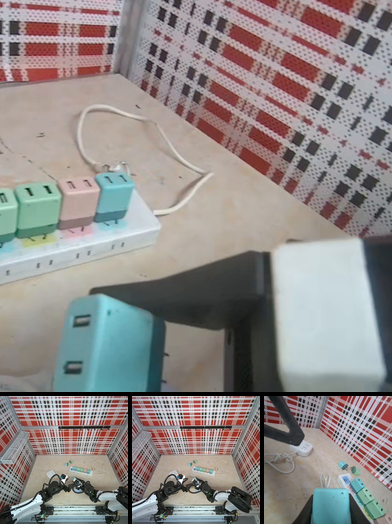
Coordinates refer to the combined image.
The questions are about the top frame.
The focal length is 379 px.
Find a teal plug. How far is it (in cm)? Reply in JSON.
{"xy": [106, 357], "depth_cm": 15.3}
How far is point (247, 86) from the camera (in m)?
0.720
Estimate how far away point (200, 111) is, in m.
0.803
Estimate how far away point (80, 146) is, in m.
0.567
